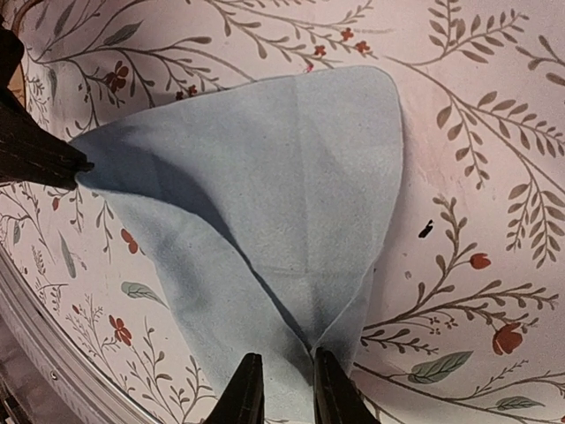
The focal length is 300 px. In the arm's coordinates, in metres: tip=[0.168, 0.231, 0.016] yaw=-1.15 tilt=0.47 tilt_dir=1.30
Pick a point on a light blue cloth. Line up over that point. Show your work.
Light blue cloth: pixel (256, 190)
Going straight down, the gripper lands at: (296, 350)
Offset right in the image ≈ -0.014 m
Offset up in the image ≈ 0.058 m
Image right, in the arm's axes = (cos(yaw), sin(yaw)) = (cos(-1.15), sin(-1.15)) = (0.408, -0.913)
Image up, in the arm's axes = (-sin(yaw), cos(yaw)) = (0.913, 0.408)
Move = offset right × image right + offset up × image up = -0.014 × (0.408, -0.913) + 0.058 × (0.913, 0.408) = (0.047, 0.036) m
New position = tip + move = (0.168, 0.231) + (0.047, 0.036) = (0.215, 0.267) m
Length of the move = √(0.047² + 0.036²) = 0.059 m
Lined up before moving (within 0.02 m)? 0.059 ≥ 0.02, so no
